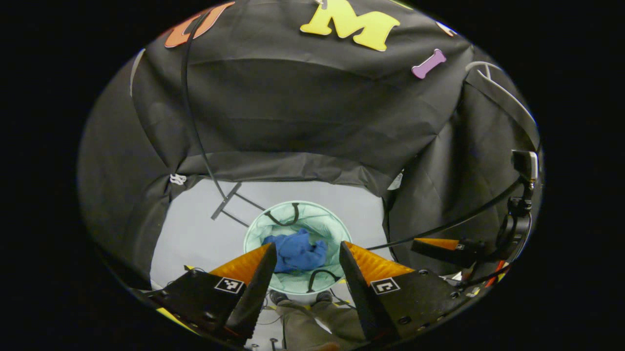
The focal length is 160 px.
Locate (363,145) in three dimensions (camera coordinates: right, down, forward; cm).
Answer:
(32.0, -24.1, 89.8)

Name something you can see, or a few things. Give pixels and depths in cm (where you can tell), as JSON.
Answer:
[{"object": "pale green laundry hamper", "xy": [326, 220]}, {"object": "black cloth wall", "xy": [302, 111], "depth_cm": 66.1}, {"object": "thin black pole", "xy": [193, 111]}, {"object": "pale floor", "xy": [195, 234]}]

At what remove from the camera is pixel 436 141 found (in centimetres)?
71.0

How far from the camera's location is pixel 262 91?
0.53 meters

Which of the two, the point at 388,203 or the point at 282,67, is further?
the point at 388,203

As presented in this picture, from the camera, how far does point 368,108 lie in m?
0.66

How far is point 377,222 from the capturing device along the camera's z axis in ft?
3.79

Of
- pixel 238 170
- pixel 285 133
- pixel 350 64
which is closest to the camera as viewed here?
pixel 350 64

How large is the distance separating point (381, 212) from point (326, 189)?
0.52 meters

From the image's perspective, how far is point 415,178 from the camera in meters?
0.89

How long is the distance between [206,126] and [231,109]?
0.620 ft

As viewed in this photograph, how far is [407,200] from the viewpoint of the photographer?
968mm

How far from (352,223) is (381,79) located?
1.08 metres

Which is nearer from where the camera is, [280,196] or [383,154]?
[383,154]

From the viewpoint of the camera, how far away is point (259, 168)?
42.39 inches

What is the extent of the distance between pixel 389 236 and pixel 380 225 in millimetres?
140

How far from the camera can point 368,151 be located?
36.86 inches

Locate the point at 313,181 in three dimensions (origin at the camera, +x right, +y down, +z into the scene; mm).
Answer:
(16, 19, 1272)
